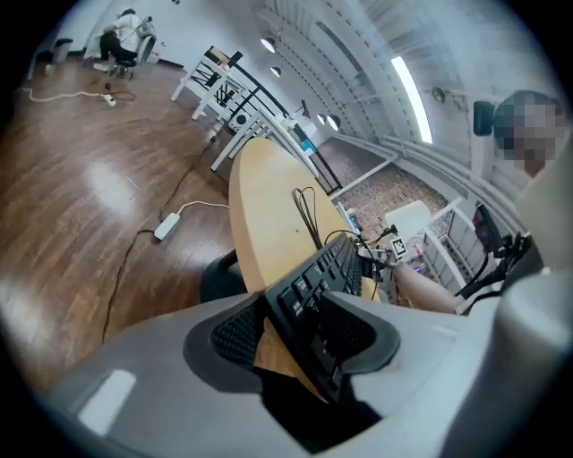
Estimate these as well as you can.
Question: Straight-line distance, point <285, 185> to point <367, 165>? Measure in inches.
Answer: 162.1

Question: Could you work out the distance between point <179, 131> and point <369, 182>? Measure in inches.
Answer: 143.7

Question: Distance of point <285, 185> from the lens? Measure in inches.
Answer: 11.3

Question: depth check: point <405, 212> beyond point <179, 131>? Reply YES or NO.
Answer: NO

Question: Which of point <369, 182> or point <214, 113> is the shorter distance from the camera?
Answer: point <214, 113>

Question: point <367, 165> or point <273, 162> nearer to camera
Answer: point <273, 162>

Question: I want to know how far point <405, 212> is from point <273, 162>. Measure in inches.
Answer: 23.2

